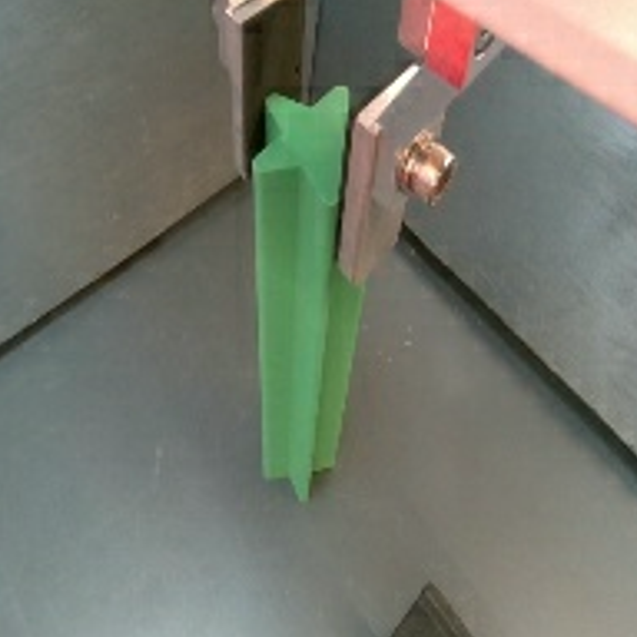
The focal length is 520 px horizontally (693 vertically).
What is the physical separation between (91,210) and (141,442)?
0.341 ft

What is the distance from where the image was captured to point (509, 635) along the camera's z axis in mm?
228

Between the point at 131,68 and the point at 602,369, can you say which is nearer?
the point at 602,369

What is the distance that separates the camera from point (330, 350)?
182mm

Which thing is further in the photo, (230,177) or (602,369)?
(230,177)

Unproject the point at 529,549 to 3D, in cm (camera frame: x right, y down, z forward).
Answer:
(9.6, 7.9, 24.6)

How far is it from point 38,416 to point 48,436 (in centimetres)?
1.1

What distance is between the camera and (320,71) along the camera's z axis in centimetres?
35.6

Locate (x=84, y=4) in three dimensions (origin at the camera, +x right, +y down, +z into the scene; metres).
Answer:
(-0.129, -0.130, 0.272)

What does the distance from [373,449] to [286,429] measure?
5.8cm

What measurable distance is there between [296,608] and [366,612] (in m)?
0.030

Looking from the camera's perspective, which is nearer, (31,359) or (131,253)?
(31,359)

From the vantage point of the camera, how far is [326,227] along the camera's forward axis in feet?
0.450

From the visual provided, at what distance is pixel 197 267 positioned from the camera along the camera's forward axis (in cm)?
30.6

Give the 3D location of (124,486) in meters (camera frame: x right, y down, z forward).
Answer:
(-0.093, 0.060, 0.244)

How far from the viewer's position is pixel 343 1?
34.2cm

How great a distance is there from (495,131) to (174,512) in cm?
22.8

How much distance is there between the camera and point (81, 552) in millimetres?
229

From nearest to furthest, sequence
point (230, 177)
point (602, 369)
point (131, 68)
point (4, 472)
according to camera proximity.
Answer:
point (4, 472), point (602, 369), point (131, 68), point (230, 177)

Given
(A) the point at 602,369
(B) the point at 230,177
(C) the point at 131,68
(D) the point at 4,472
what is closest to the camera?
(D) the point at 4,472

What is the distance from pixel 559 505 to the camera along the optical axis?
25.6 centimetres

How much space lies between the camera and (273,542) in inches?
9.37

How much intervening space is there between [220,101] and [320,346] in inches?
7.64
